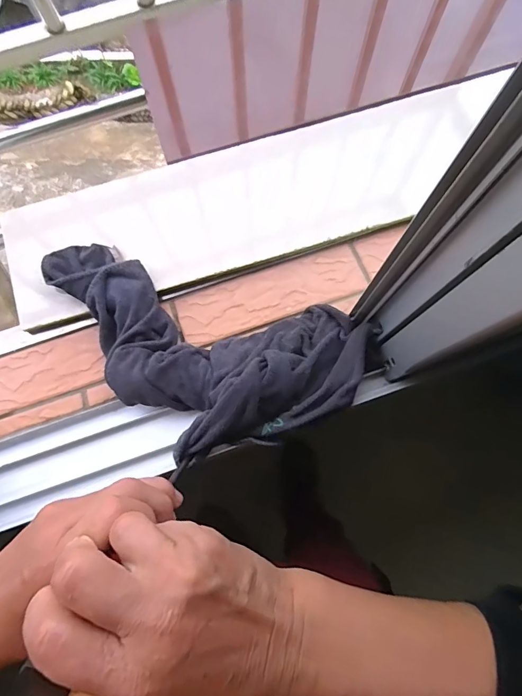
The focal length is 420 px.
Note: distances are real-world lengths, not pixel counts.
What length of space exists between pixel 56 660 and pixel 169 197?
0.854m

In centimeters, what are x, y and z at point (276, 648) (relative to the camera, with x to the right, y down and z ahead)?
(0.7, 13.8, 19.3)

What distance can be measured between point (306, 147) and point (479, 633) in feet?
2.683

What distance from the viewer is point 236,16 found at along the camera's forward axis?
568 millimetres

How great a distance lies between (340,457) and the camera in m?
1.444

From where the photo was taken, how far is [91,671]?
6.39 inches

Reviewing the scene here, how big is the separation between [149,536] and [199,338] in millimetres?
255

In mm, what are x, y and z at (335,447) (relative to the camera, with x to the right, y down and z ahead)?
(258, 346, 1449)

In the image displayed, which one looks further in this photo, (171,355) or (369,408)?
(369,408)

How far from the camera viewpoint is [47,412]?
0.413m

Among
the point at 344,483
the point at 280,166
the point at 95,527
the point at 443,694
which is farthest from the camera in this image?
the point at 344,483

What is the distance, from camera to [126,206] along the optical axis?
0.879 meters

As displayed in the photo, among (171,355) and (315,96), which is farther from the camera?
(315,96)

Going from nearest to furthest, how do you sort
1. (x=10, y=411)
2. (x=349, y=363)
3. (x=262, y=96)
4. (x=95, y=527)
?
1. (x=95, y=527)
2. (x=349, y=363)
3. (x=10, y=411)
4. (x=262, y=96)

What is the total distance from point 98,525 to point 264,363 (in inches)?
6.86

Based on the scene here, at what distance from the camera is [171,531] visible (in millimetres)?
206

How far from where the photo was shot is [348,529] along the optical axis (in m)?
1.396

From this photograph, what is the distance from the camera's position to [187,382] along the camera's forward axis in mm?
376

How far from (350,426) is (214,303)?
1.104m

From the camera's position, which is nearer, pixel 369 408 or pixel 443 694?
pixel 443 694

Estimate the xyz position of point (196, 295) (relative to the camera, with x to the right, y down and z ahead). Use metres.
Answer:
(-0.069, -0.056, 0.446)

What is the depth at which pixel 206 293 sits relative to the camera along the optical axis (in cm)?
44.6

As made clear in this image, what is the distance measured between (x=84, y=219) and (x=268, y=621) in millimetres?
865
